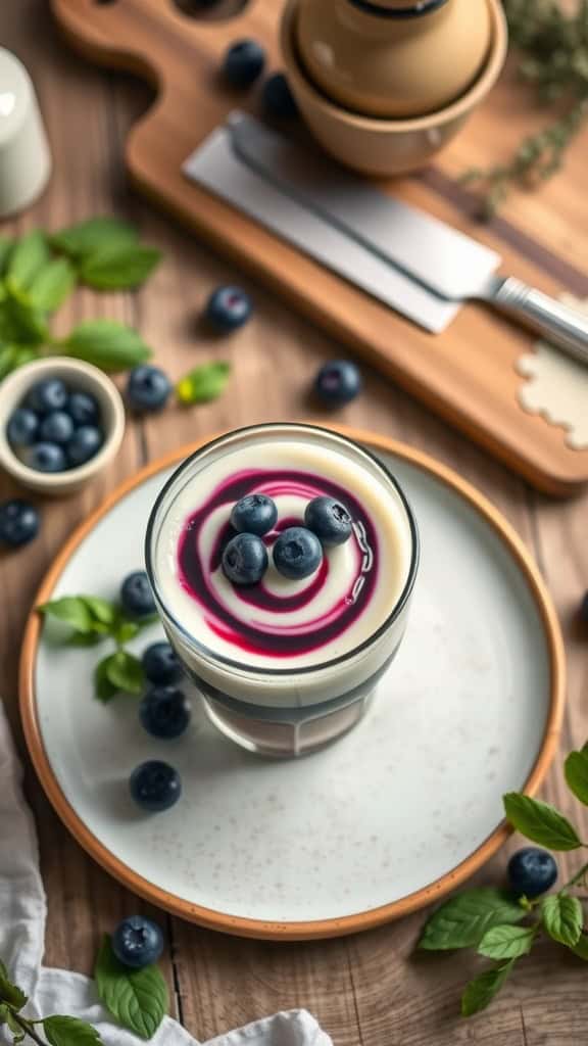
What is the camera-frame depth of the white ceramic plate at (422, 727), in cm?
58.7
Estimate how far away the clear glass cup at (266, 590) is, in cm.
53.0
